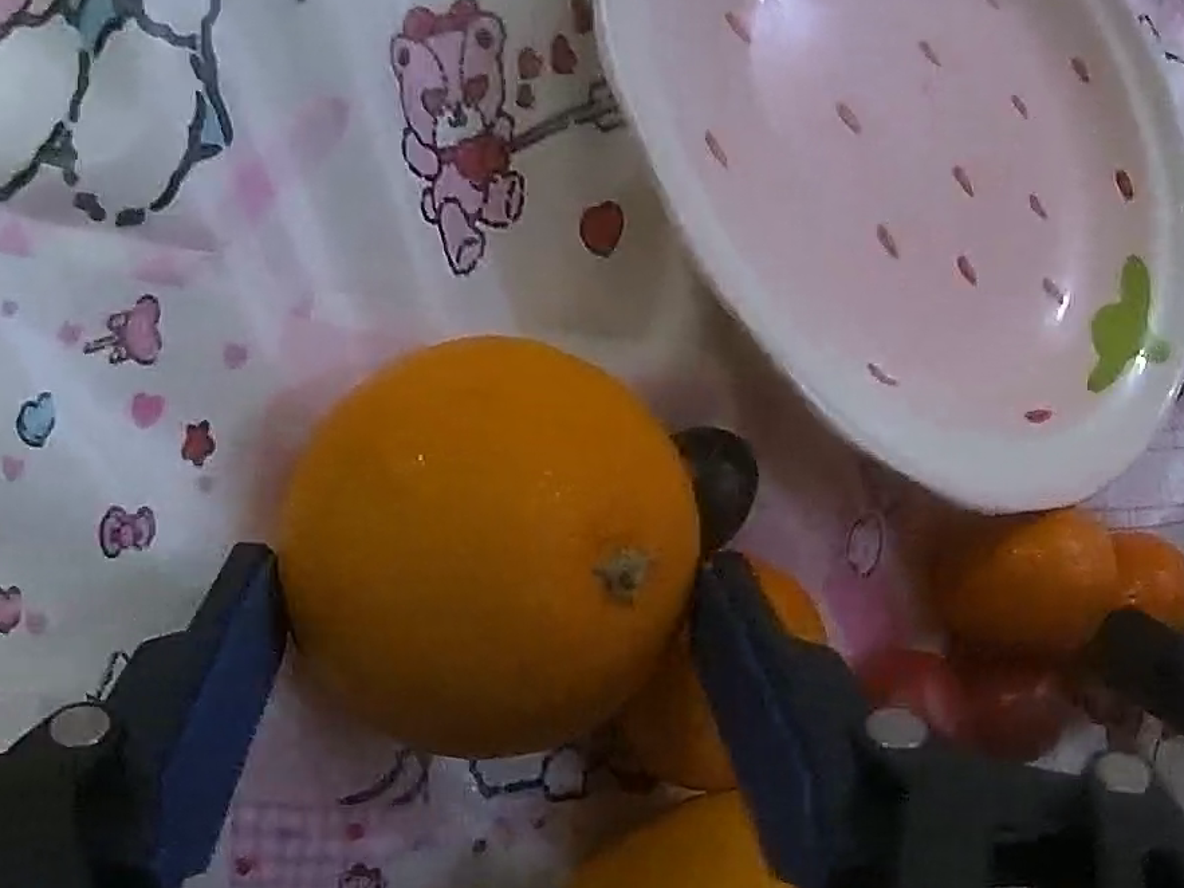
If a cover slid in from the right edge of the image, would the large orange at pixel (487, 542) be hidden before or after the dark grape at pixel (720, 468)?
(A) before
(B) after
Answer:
B
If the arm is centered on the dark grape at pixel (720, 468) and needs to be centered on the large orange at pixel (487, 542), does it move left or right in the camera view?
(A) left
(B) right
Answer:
A
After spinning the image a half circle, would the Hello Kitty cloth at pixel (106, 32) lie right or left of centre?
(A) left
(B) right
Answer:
B
